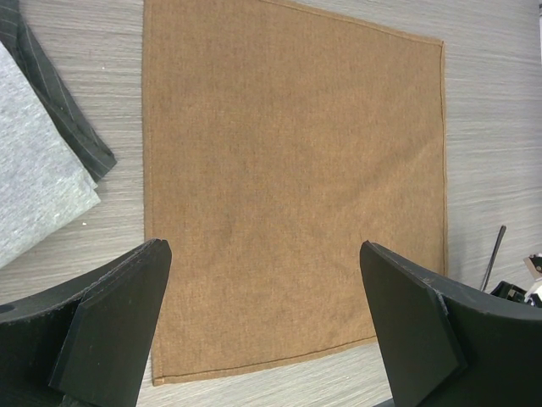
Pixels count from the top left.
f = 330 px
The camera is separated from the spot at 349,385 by 47.7 centimeters.
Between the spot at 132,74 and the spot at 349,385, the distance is 49.5 centimeters.
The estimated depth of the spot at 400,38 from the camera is 51.9 centimeters.
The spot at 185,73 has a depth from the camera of 38.1 centimeters.
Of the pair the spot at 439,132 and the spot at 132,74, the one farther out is the spot at 439,132.
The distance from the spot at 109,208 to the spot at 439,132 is 51.4 centimeters.
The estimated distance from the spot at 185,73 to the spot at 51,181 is 18.6 centimeters.
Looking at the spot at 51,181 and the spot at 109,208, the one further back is the spot at 109,208.
